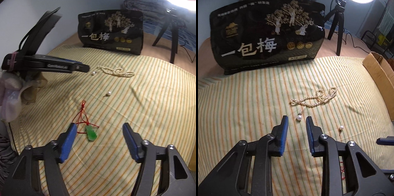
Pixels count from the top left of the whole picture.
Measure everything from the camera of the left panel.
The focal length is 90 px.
Need the farther of point <90, 59> and point <125, 120> from the camera. point <90, 59>
Check if point <82, 104> is closer to camera than point <121, 119>. no
Find the real distance, not the image one, between point <42, 134> and point <82, 104>. (in centimetres) 12.5
Find the distance between point <42, 134> and the camera. (in centimetres) 18.1
Let me know the depth of point <142, 126>. (in centimetres) 14.8
Depth reading at point <36, 160>, in centimetres? 5.7
For the log: distance between point <142, 126> and point <121, 119>, in centimetres? 4.3
